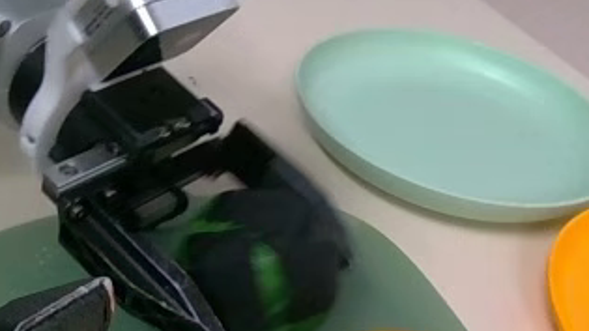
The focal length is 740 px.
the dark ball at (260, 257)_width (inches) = 2.0
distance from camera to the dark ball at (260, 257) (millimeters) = 256
